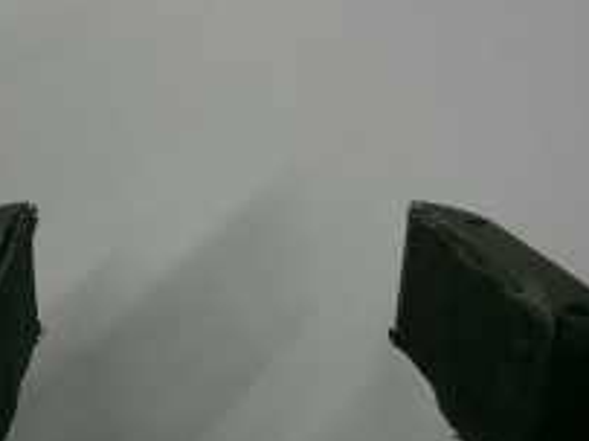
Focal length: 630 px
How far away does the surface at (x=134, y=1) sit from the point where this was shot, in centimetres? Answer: Roughly 15.2 centimetres.
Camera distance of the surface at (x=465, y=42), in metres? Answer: I'd estimate 0.183 metres.
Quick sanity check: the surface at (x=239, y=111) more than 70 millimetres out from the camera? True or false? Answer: True.
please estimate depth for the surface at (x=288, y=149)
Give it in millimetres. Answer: About 151 millimetres from the camera.
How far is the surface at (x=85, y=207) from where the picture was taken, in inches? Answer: Its depth is about 5.0 inches.
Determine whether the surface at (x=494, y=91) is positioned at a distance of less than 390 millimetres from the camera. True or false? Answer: True.
